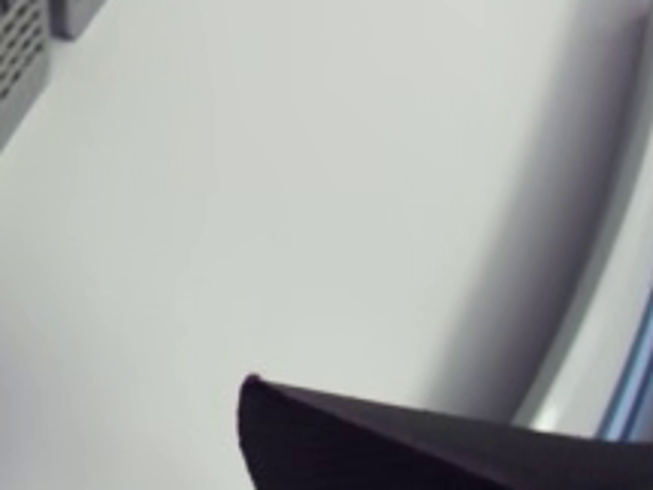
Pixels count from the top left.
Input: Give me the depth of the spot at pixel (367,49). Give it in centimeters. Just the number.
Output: 26.7
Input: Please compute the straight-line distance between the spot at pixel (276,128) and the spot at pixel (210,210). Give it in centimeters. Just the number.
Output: 4.1
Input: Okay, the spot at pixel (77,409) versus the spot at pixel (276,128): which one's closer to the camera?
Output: spot at pixel (77,409)
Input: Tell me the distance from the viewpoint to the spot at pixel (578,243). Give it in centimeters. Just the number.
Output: 27.0
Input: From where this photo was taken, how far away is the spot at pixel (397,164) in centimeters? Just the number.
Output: 25.4
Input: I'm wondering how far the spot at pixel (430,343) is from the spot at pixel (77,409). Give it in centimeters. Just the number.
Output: 11.9
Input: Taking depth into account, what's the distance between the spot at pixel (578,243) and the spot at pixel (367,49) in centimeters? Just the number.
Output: 11.5
